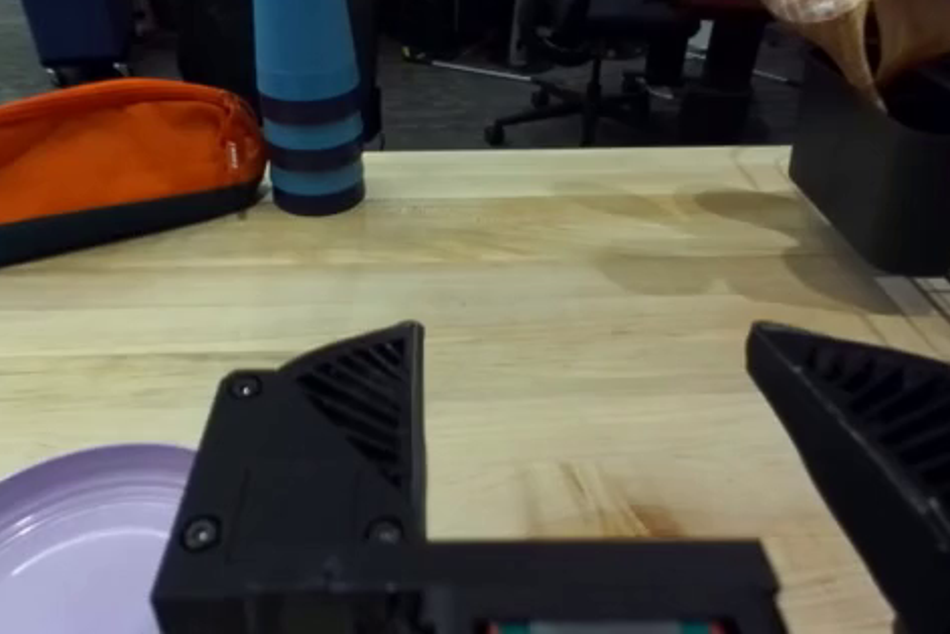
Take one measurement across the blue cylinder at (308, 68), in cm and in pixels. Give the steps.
Actual size: about 7.2 cm
Edges: (256, 73), (356, 64)
Size in the image = sqrt((356 - 256)^2 + (73 - 64)^2) = 100 px
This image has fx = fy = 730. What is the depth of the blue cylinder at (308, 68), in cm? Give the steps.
Distance from the camera = focal length * actual size / size in the image = 730 * 7.2 / 100 = 52.6 cm
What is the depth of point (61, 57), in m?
3.13
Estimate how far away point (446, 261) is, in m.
0.53
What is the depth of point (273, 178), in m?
0.58
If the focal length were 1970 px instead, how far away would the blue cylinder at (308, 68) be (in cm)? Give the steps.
Distance from the camera = focal length * actual size / size in the image = 1970 * 7.2 / 100 = 141.8 cm
